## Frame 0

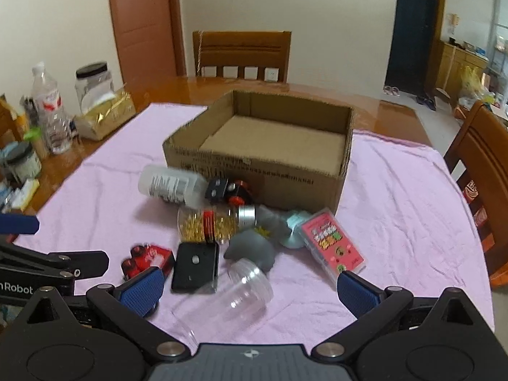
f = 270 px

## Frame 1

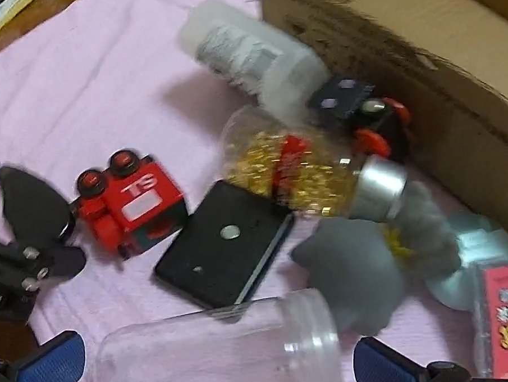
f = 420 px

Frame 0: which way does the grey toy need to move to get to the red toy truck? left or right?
Left.
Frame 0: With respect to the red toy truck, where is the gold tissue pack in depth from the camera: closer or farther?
Farther.
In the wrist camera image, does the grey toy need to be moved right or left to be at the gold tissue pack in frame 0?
Left.
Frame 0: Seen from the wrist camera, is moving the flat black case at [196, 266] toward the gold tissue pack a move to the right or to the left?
Left.
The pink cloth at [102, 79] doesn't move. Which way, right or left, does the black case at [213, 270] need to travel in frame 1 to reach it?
Left.
